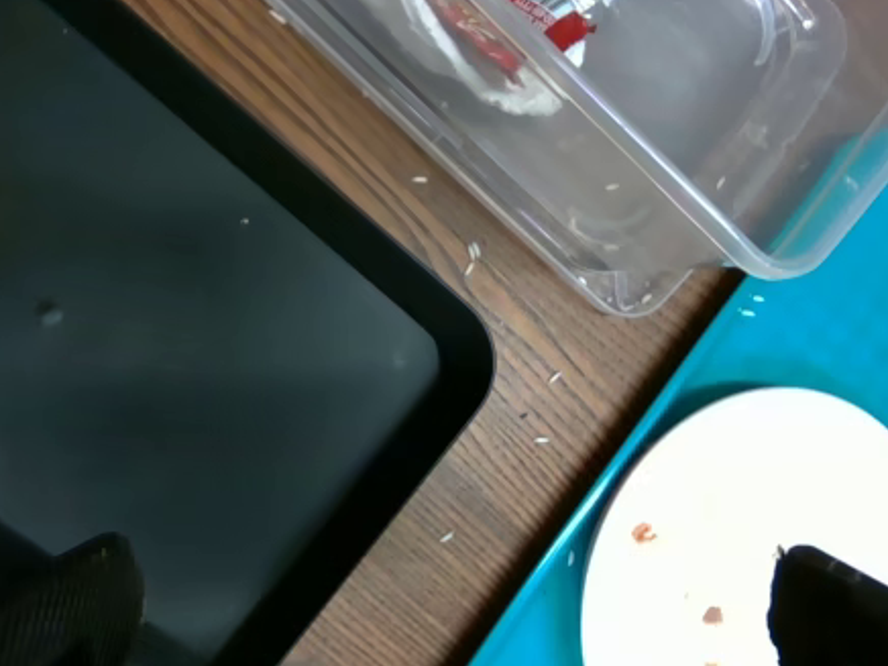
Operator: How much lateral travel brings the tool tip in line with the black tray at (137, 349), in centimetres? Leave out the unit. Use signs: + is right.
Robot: -11.6
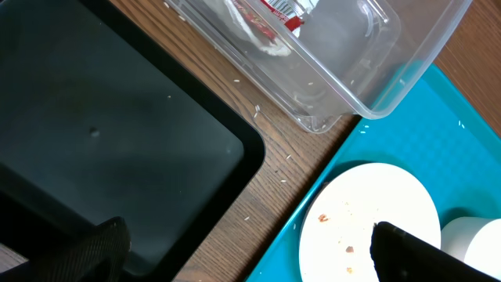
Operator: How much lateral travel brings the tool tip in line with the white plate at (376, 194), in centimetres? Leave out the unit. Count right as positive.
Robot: +14.9
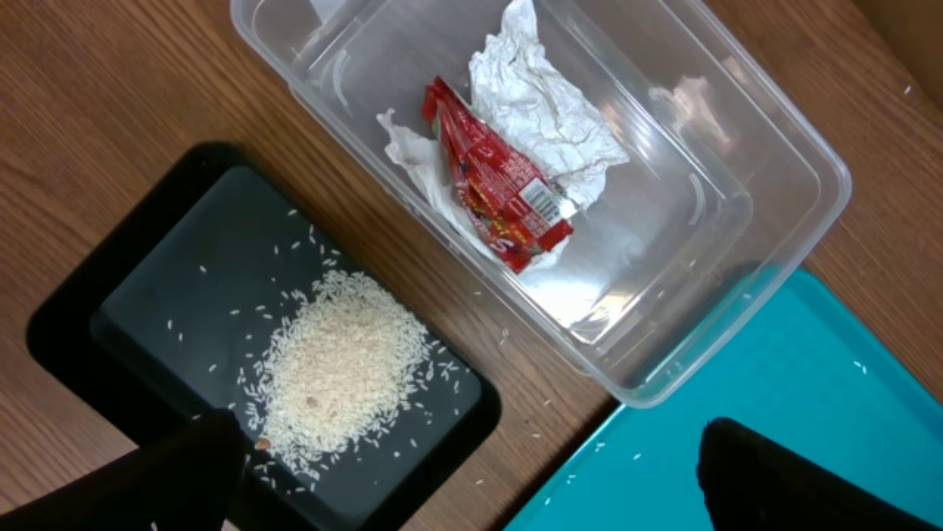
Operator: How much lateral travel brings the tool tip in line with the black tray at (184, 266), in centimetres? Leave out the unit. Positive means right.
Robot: -20.6
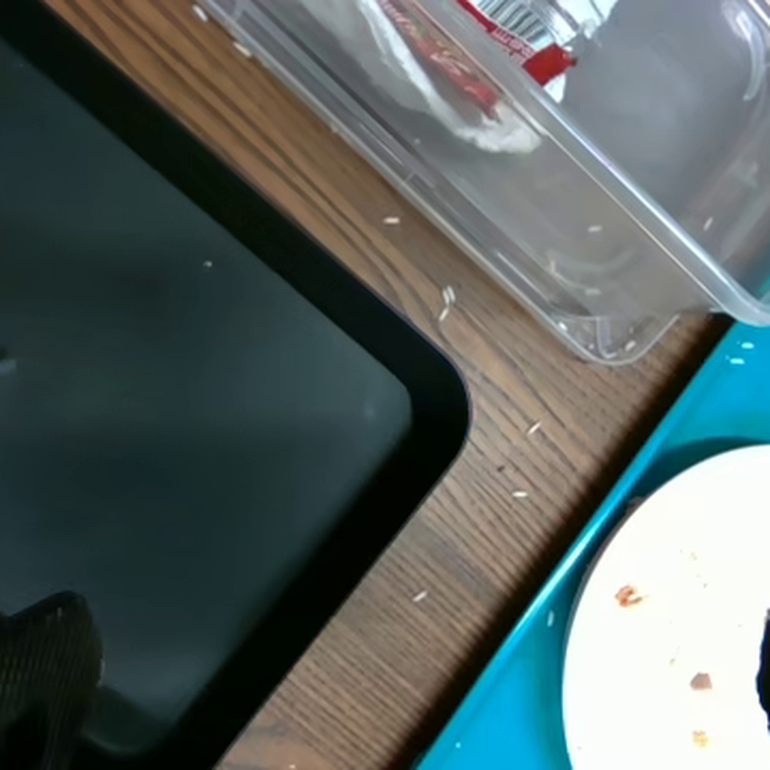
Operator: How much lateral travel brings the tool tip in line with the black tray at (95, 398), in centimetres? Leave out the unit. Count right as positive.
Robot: -11.6
